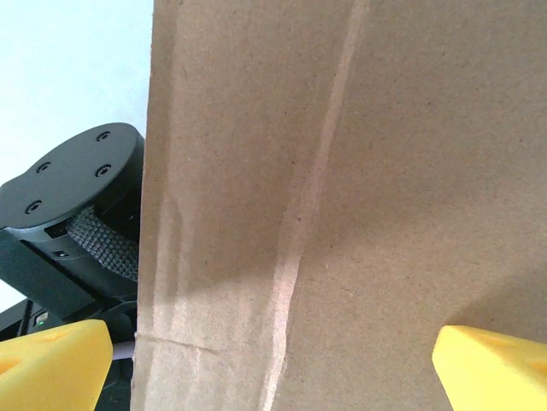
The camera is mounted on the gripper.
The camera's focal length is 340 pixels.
* **distance from camera to the point at column 40, row 224:** 4 in.
* **distance from camera to the point at column 370, row 175:** 3 in.
* **distance from camera to the point at column 354, row 235:** 4 in.
* **distance from camera to the point at column 191, row 267:** 4 in.
